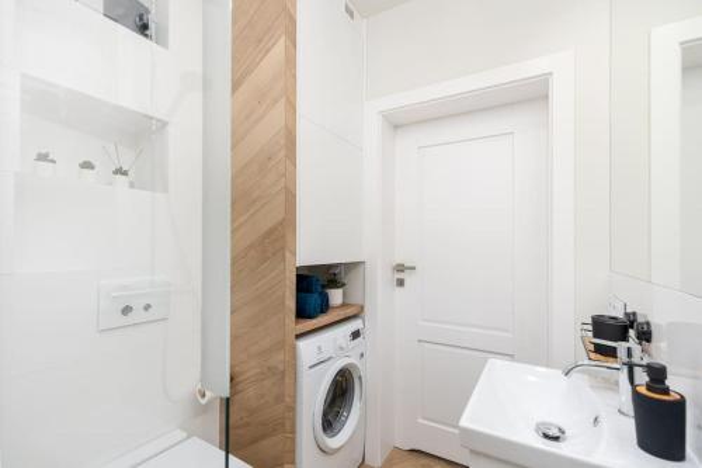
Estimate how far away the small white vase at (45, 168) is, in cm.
87.2
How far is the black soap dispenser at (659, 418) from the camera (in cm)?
61.6
